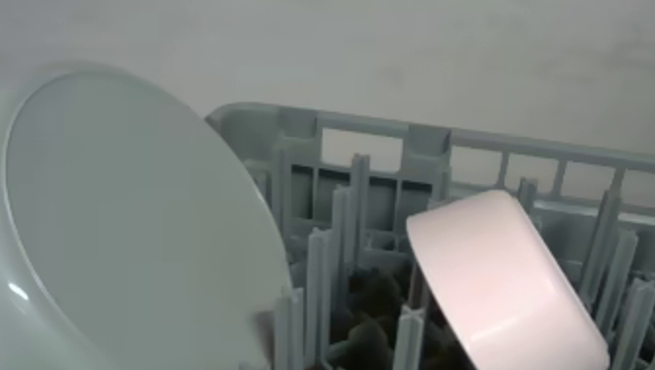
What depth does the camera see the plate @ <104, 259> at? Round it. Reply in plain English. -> From the look of it, the plate @ <104, 259> is 10 inches from the camera.
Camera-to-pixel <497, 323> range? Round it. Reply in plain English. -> Pixel <497, 323> is at a depth of 10 inches.
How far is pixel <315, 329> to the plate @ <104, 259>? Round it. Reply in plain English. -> The straight-line distance between pixel <315, 329> and the plate @ <104, 259> is 5 inches.
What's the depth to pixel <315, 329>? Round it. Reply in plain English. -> The estimated depth of pixel <315, 329> from the camera is 13 inches.
